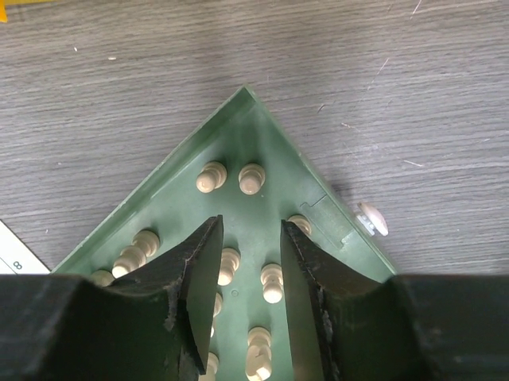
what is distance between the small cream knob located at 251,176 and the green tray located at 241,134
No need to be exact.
0.03 m.
